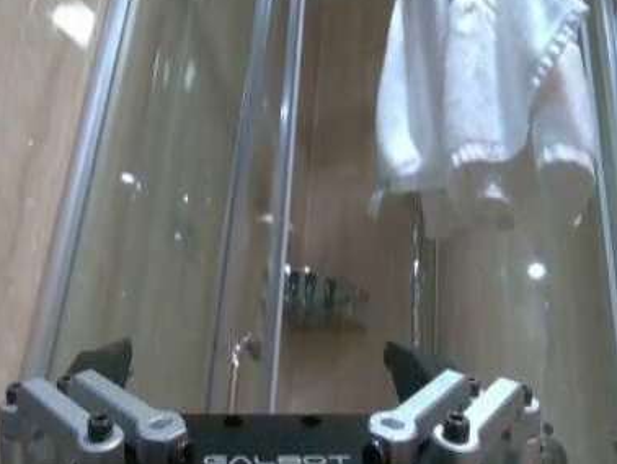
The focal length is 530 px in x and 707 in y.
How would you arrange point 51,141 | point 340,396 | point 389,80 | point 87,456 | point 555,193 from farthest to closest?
1. point 340,396
2. point 51,141
3. point 389,80
4. point 555,193
5. point 87,456

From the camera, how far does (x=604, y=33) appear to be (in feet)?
3.300

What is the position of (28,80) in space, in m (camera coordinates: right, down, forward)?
(-0.500, -0.201, 0.869)

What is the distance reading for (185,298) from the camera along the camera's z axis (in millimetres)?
745

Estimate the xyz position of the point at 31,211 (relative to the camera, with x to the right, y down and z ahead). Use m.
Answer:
(-0.485, -0.026, 0.866)

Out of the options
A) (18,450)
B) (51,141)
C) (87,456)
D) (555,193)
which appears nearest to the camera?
(87,456)

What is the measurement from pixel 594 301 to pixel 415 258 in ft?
1.342

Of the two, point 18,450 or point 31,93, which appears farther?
point 31,93

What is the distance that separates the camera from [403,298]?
149.6cm

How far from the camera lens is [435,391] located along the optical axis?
0.499ft

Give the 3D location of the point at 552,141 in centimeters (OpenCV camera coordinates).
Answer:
(24.6, -7.2, 58.0)

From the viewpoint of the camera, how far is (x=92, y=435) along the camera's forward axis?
0.119 metres

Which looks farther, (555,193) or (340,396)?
(340,396)

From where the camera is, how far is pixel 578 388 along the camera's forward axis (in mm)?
1251

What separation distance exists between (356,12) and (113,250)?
4.067 ft

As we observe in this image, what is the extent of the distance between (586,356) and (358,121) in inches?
30.97

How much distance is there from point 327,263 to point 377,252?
0.158 m

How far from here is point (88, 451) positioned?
0.375 feet

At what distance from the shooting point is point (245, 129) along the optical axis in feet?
2.511

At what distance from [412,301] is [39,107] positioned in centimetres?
99.7

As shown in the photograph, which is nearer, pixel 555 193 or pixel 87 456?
pixel 87 456

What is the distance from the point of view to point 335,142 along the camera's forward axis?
173.6 cm

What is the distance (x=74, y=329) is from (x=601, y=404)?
1.071m
